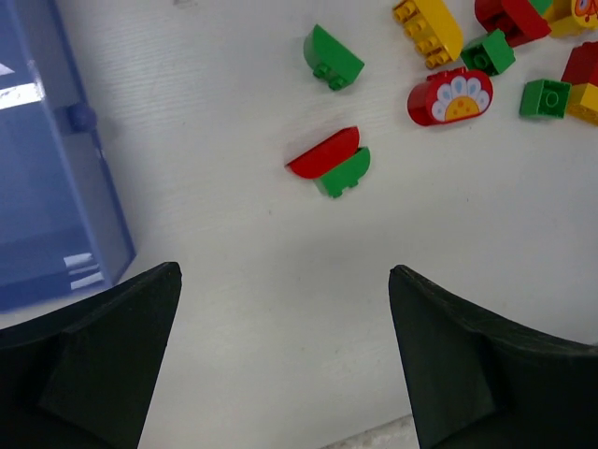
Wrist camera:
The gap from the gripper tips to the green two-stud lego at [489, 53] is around 0.274 meters.
